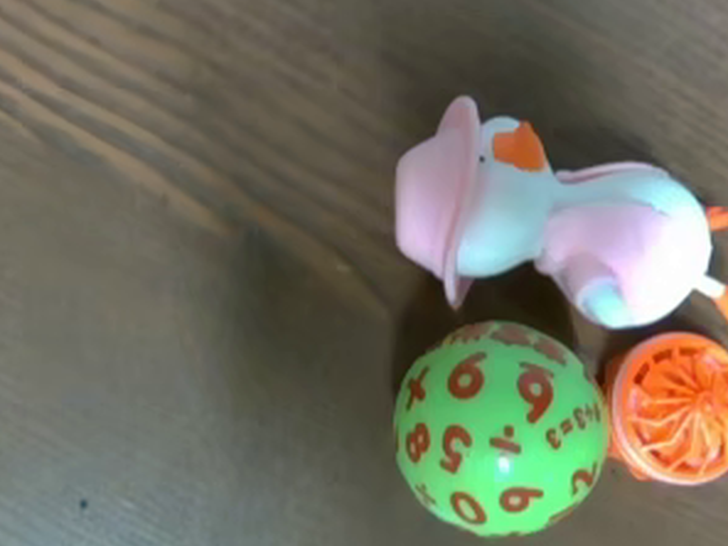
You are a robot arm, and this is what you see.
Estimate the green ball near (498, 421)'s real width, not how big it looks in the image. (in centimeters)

The green ball near (498, 421): about 6.2 centimeters.

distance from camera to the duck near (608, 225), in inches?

Its depth is about 9.8 inches.

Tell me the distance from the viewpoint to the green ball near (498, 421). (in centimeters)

It's about 22.0 centimeters away.

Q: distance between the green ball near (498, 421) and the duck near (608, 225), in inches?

That's roughly 3.1 inches.

